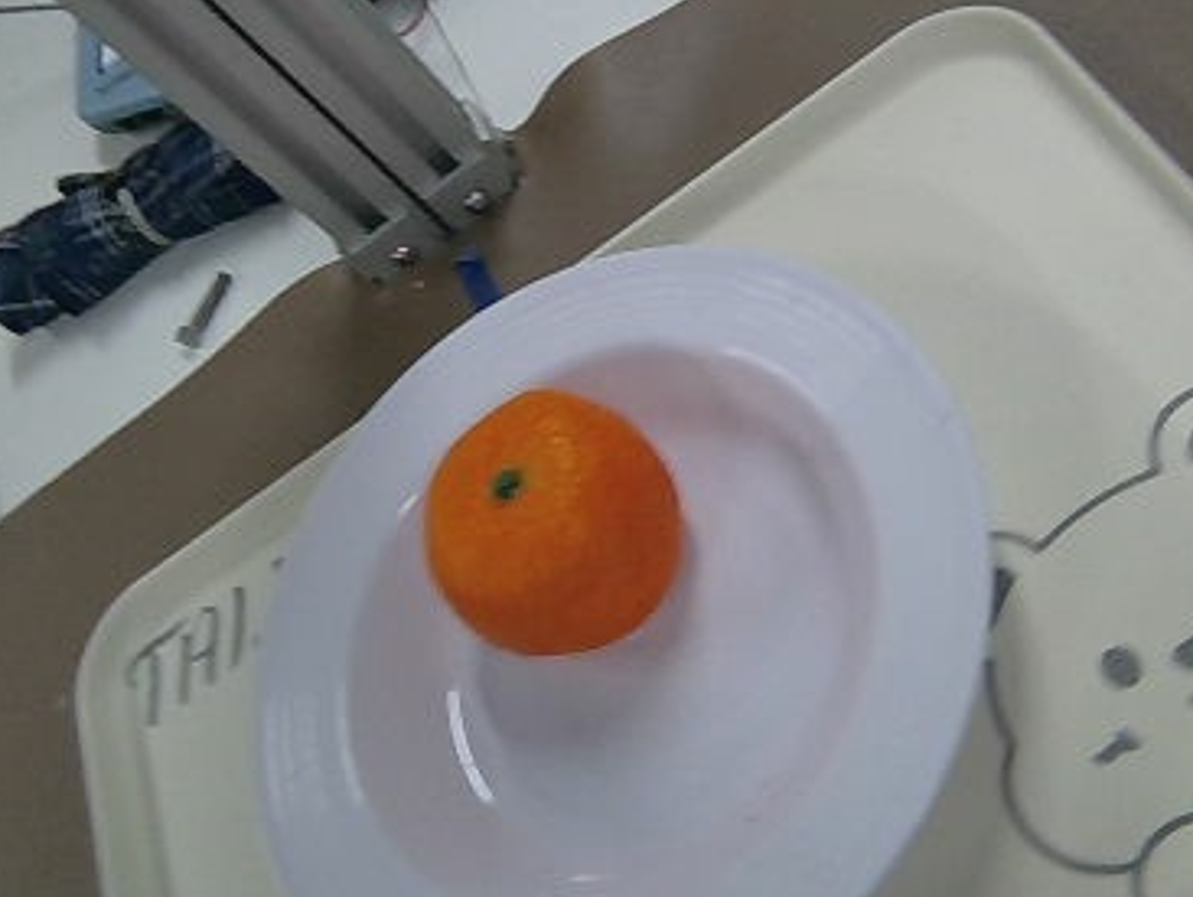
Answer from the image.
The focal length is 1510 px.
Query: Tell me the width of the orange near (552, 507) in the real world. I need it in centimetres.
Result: 7.0 cm
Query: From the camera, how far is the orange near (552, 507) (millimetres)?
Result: 391 mm
